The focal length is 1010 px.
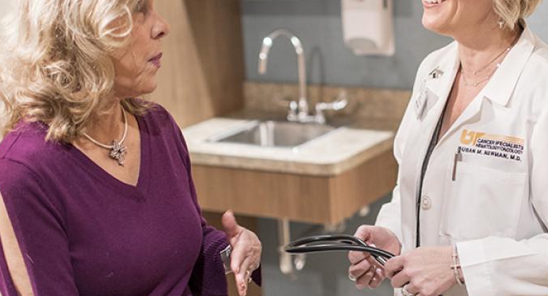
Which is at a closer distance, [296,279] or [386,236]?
[386,236]

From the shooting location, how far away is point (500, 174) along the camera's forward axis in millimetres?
1732

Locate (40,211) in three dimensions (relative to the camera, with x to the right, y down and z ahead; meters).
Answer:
(-0.33, 0.09, 1.48)

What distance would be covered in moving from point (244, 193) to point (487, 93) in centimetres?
153

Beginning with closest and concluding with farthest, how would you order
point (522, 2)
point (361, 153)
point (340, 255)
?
point (522, 2), point (361, 153), point (340, 255)

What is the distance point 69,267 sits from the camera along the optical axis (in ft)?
4.93

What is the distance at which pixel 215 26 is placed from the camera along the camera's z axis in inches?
142

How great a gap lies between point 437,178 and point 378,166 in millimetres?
1429

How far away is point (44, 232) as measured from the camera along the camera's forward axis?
1479mm

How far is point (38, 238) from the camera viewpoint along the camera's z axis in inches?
57.9

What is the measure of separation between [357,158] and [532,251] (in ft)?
4.75

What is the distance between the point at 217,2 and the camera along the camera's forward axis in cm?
360

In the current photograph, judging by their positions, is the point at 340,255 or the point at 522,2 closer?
the point at 522,2

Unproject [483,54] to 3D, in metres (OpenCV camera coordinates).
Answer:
(0.39, -0.17, 1.84)

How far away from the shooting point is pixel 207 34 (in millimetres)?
3574

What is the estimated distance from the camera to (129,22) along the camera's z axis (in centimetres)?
156

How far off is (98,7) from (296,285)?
95.7 inches

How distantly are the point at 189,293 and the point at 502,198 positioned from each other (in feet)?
1.88

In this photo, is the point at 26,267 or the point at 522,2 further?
the point at 522,2

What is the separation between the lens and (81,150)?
158cm

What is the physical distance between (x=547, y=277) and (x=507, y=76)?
0.36 meters

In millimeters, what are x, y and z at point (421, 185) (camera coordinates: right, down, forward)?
(274, 69, 1854)

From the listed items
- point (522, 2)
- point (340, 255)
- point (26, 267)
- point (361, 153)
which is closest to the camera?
point (26, 267)
